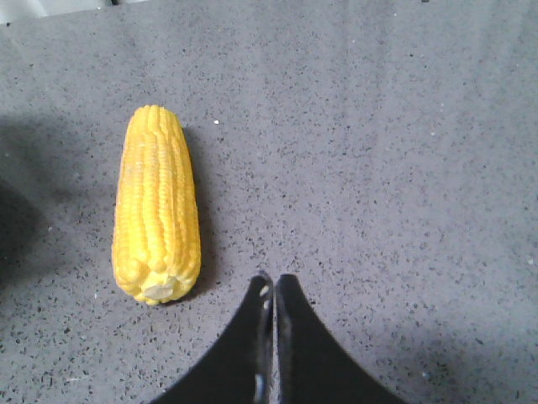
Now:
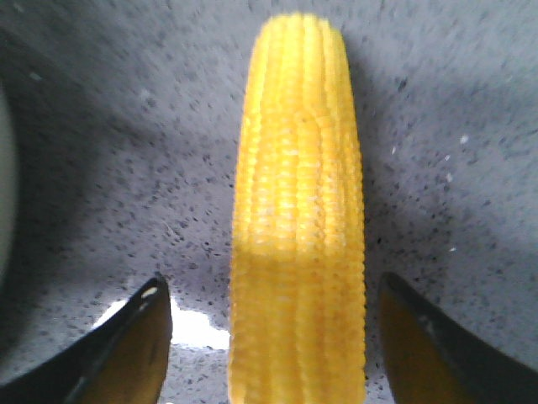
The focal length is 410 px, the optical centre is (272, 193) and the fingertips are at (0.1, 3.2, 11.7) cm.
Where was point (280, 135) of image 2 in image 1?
[136, 141]
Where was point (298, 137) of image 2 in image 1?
[144, 139]
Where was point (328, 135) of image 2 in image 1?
[160, 137]
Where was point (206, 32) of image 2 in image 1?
[113, 142]
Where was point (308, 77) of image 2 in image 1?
[150, 120]
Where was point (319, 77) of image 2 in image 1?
[156, 120]
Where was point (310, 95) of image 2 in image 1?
[151, 126]
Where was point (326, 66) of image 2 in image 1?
[160, 117]
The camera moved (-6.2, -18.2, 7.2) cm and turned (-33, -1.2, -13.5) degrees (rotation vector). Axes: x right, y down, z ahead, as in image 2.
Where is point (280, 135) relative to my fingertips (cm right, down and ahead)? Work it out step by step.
Same point in image 1: (136, 141)
Lens distortion: small
Corrected for the turn = (136, 141) rotated by (33, 1.2, 13.5) degrees = (158, -195)
Shift in y = -195 − 135 = -330 px
Pixels from centre = -195 − 193 = -388 px
Depth = (focal length × move down − pixels from centre × move ahead) / shift = (410 × (-18.2) − (-388) × 7.2) / (-330) = (-7462 − (-2793.6)) / (-330) = -4668.4 / (-330) = 14.1 cm
Right of the camera = (x − centre x) × depth / focal length = (280 − 272) × 14.1 / 410 = 0.3 cm
Down from the camera = (y − centre y) × depth / focal length = (135 − 193) × 14.1 / 410 = -2.0 cm
From the fingertips = (right, down, depth) − fingertips = (0.3, -2.0, 14.1) − (0.1, 3.2, 11.7) = (0.2, -5.2, 2.4) cm
If I closed now, would that point be between the fingertips? no
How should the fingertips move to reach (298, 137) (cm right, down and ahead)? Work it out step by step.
Same point in image 1: (144, 139)
Lens distortion: small
Corrected for the turn = (144, 139) rotated by (33, 1.2, 13.5) degrees = (169, -196)
Shift in y = -196 − 137 = -333 px
Pixels from centre = -196 − 193 = -389 px
Depth = (focal length × move down − pixels from centre × move ahead) / shift = (410 × (-18.2) − (-389) × 7.2) / (-333) = (-7462 − (-2800.8)) / (-333) = -4661.2 / (-333) = 14.0 cm
Right of the camera = (x − centre x) × depth / focal length = (298 − 272) × 14.0 / 410 = 0.9 cm
Down from the camera = (y − centre y) × depth / focal length = (137 − 193) × 14.0 / 410 = -1.9 cm
From the fingertips = (right, down, depth) − fingertips = (0.9, -1.9, 14.0) − (0.1, 3.2, 11.7) = (0.8, -5.1, 2.3) cm
If I closed now, would that point be between the fingertips? no
